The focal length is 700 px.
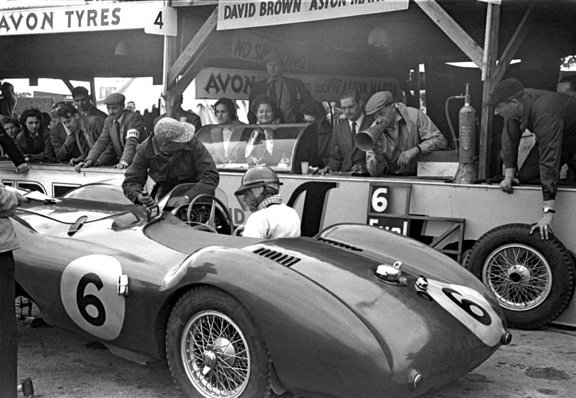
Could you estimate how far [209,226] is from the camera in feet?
15.8

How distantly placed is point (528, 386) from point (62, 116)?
763 cm

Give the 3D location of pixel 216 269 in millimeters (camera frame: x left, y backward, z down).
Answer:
(359, -3551, 354)

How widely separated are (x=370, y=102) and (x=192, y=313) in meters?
3.84

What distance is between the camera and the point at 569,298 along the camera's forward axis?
5488mm

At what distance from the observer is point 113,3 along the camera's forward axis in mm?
8352

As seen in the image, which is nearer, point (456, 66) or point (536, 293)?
point (536, 293)

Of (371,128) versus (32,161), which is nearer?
(371,128)

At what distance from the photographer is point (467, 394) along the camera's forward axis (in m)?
4.04

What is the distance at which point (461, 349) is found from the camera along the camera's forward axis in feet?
11.3

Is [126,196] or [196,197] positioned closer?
[196,197]

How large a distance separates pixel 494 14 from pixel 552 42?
122 inches

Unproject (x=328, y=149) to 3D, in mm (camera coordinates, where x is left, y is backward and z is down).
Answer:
(-449, -7801, -552)

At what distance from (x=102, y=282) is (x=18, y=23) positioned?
6.29m

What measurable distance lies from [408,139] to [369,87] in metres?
5.06

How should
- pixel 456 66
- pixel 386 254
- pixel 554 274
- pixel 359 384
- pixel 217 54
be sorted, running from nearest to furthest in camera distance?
pixel 359 384
pixel 386 254
pixel 554 274
pixel 217 54
pixel 456 66

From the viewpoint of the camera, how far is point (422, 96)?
13.0 meters

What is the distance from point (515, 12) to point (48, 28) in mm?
5635

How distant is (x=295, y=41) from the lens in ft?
33.4

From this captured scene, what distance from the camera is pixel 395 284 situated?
3.67 metres

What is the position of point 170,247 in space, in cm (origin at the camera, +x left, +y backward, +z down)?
(69, -414, 28)

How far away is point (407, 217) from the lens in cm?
646

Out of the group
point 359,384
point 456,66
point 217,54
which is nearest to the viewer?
point 359,384
